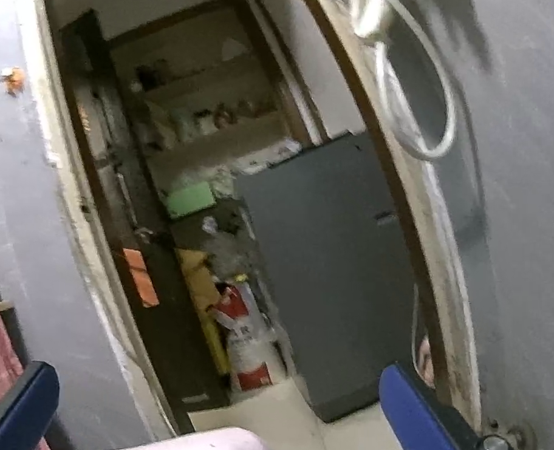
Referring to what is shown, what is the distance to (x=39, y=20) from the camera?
0.703 meters

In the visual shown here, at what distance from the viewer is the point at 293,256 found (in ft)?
3.551

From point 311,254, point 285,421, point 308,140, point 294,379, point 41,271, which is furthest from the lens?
point 308,140

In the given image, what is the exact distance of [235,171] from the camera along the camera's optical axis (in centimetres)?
199.4

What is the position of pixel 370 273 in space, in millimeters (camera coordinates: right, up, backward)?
(289, -142, -1109)

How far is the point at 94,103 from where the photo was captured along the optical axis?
147.5 cm

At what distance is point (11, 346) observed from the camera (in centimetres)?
59.3

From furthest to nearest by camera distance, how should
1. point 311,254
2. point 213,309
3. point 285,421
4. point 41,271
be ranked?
point 213,309, point 285,421, point 311,254, point 41,271

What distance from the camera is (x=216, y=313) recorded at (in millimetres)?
1603

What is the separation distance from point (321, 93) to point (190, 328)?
46.58 inches

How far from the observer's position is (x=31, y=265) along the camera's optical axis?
67.1 centimetres

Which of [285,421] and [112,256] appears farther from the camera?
[285,421]

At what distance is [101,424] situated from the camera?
67.5 centimetres

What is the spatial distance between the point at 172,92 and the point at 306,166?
48.88 inches

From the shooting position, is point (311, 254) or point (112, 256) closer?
point (112, 256)

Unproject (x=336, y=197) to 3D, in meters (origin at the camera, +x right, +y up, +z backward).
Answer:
(0.179, 0.083, -1.112)

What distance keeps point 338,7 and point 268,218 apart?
0.609m

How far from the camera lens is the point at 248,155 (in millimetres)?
2014

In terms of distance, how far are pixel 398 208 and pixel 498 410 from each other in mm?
587

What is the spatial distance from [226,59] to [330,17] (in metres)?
1.312

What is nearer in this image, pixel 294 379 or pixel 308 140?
pixel 294 379

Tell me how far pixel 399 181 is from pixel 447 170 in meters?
0.119

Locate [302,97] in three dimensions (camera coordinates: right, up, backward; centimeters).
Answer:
(14.8, 67.0, -189.1)
